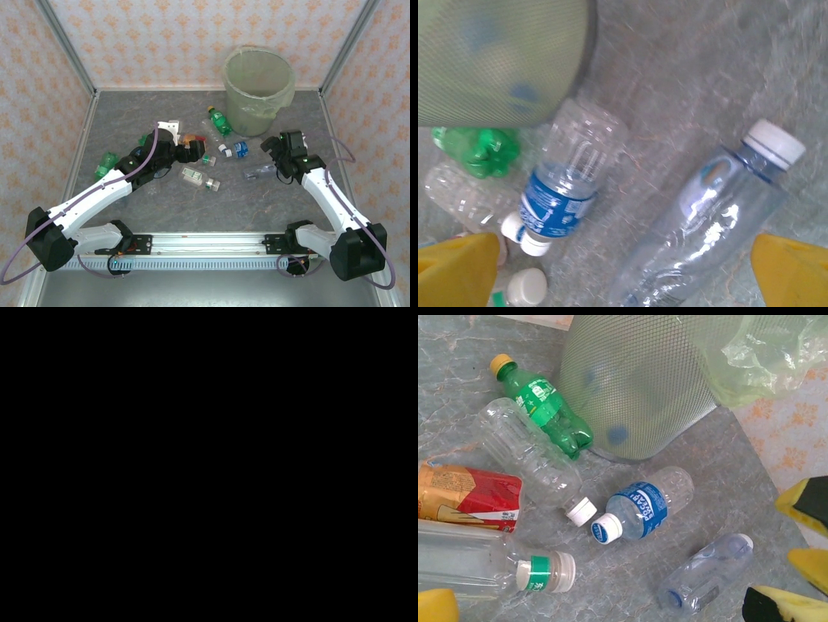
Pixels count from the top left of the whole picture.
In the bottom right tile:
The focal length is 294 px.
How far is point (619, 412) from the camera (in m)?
0.35
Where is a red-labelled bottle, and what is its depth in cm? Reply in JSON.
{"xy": [457, 497], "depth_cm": 25.2}
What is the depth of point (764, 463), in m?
0.70
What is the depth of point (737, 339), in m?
0.24
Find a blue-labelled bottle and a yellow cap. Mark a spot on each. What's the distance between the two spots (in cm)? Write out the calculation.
Blue-labelled bottle: at (647, 505), depth ≈ 33.8 cm
Yellow cap: at (500, 364), depth ≈ 36.5 cm
Gap in the image plane ≈ 25.0 cm
Depth gap = 36.5 − 33.8 = 2.7 cm
Straight-line distance = √(gap in the image plane² + depth gap²) = √(25.0² + 2.7²) = 25.1 cm
